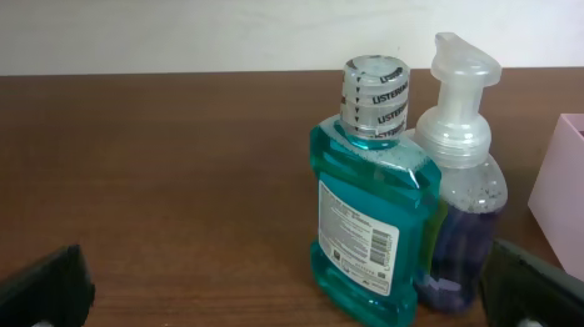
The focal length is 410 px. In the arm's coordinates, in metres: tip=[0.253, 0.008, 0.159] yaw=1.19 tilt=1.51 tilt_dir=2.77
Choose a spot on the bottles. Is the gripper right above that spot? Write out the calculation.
Bottles: at (373, 209)
Where the gripper would land: below the picture
Gap right in the picture ≈ 0.042 m
Gap up in the picture ≈ 0.093 m
Picture right, in the arm's axes = (cos(yaw), sin(yaw)) = (cos(1.19), sin(1.19)) = (0.372, 0.928)
Picture up, in the arm's axes = (-sin(yaw), cos(yaw)) = (-0.928, 0.372)
Move = gap right × picture right + gap up × picture up = 0.042 × (0.372, 0.928) + 0.093 × (-0.928, 0.372) = (-0.071, 0.074) m
Goal = tip + move = (0.253, 0.008) + (-0.071, 0.074) = (0.182, 0.082) m
Length of the move = √((-0.071)² + 0.074²) = 0.103 m
Lined up (within 0.02 m)? 0.103 ≥ 0.02, so no
